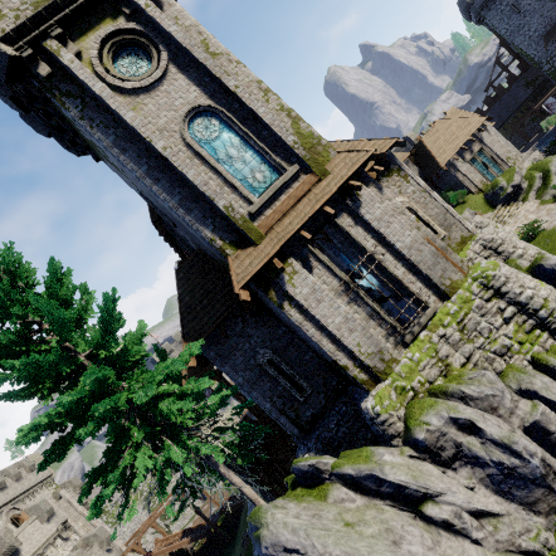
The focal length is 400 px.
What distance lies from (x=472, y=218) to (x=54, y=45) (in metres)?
23.0

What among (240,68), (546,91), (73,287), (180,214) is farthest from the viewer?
(546,91)

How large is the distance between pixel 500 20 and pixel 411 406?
58410 millimetres

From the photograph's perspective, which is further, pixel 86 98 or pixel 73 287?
pixel 86 98

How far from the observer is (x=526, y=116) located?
5073cm

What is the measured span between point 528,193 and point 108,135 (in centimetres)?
2807

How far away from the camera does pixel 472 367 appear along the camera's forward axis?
514 inches

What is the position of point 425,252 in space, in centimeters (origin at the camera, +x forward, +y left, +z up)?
(1409, -541, 95)

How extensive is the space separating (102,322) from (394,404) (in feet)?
30.0

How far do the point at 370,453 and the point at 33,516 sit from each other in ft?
145

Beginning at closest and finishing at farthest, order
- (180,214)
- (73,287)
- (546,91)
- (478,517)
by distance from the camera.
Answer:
(478,517)
(73,287)
(180,214)
(546,91)

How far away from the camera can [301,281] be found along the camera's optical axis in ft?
45.1

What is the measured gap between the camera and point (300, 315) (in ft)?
45.1

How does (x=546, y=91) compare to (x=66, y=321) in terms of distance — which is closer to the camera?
(x=66, y=321)

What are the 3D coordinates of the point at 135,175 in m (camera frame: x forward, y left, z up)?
(14.62, 4.87, 3.59)

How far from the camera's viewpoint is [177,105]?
1475 cm

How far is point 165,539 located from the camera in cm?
4755

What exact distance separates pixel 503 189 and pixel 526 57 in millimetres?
34373

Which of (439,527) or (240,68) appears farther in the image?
(240,68)

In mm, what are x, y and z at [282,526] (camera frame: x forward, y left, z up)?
(10875, -178, -6614)

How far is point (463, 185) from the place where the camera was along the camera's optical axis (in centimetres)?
3439

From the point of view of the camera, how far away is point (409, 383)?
1299cm

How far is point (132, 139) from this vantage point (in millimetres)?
14668
